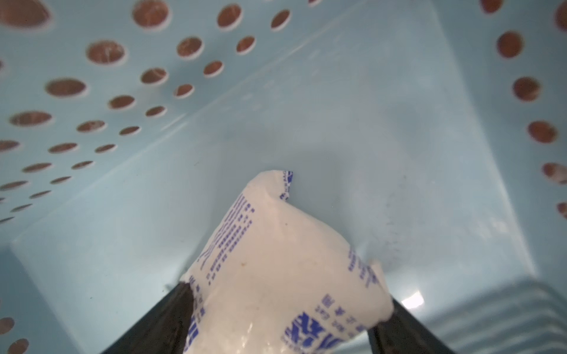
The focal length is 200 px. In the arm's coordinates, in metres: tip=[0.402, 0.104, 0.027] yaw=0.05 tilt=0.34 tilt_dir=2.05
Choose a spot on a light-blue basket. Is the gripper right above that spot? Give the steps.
Light-blue basket: pixel (404, 100)
Going straight down, the gripper lands at: (278, 291)
Offset right in the image ≈ 0.055 m
Offset up in the image ≈ 0.083 m
Image right, in the arm's axes = (cos(yaw), sin(yaw)) = (cos(0.05), sin(0.05)) = (0.999, 0.050)
Image up, in the arm's axes = (-sin(yaw), cos(yaw)) = (-0.050, 0.999)
Move = offset right × image right + offset up × image up = 0.055 × (0.999, 0.050) + 0.083 × (-0.050, 0.999) = (0.051, 0.086) m
Target = tip + move = (0.402, 0.104) + (0.051, 0.086) = (0.453, 0.190) m
Length of the move = √(0.051² + 0.086²) = 0.100 m
Lined up (within 0.02 m)? 0.100 ≥ 0.02, so no
